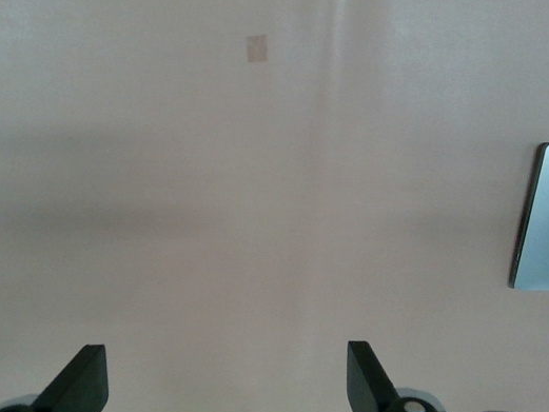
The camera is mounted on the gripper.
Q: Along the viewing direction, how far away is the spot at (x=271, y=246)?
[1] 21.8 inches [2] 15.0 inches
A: [1] 21.8 inches
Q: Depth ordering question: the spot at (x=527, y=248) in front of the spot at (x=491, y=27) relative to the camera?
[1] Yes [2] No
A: [2] No
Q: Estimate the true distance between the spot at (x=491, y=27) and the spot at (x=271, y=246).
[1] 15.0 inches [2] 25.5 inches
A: [1] 15.0 inches
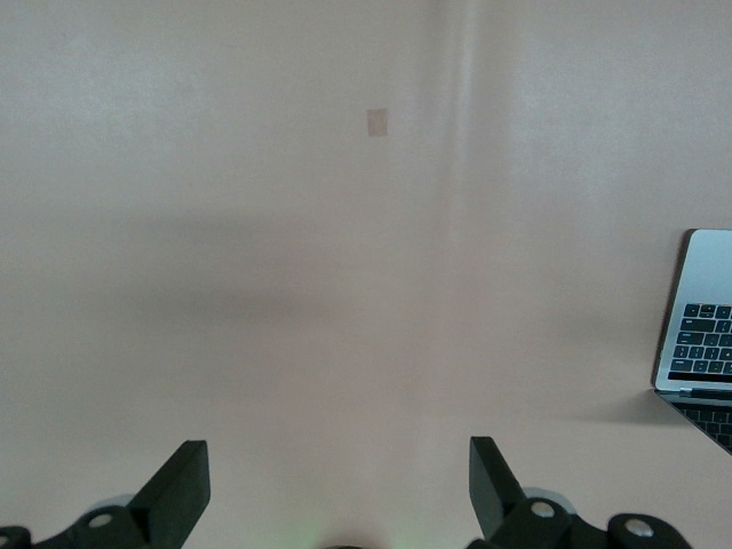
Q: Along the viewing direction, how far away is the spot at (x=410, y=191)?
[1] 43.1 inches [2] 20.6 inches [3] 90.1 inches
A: [2] 20.6 inches
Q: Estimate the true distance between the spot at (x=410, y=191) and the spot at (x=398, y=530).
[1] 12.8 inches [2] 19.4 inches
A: [2] 19.4 inches
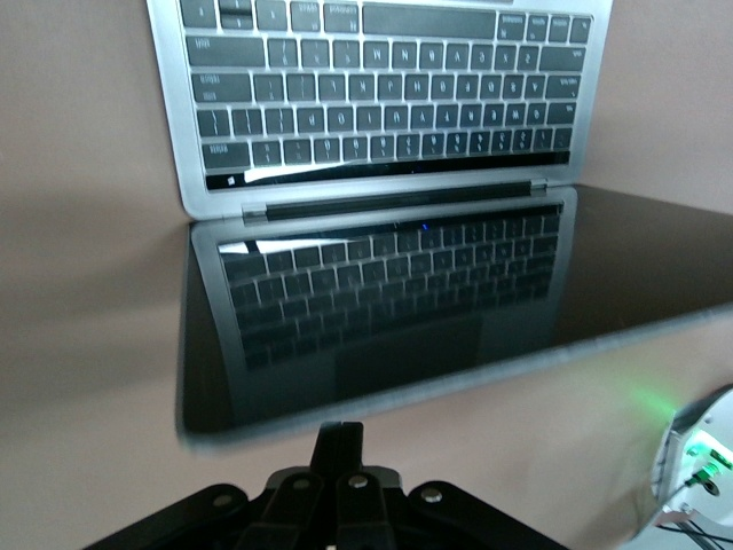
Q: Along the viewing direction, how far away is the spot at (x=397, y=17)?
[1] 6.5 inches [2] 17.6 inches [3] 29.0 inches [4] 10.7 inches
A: [4] 10.7 inches
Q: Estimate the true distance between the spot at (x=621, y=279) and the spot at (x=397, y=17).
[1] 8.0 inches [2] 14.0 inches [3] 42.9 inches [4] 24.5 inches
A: [1] 8.0 inches
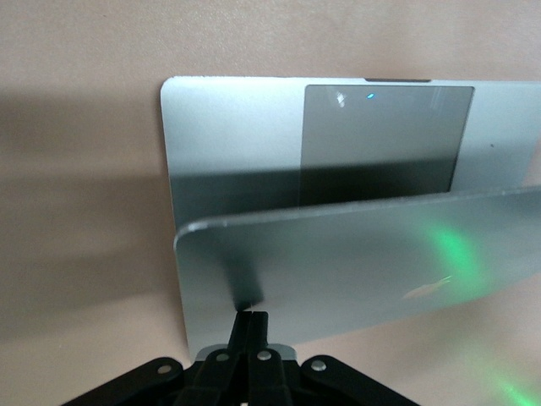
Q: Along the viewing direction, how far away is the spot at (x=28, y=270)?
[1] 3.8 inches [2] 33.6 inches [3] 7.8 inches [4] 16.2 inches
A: [3] 7.8 inches
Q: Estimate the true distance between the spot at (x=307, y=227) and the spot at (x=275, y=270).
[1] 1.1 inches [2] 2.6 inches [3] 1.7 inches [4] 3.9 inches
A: [1] 1.1 inches
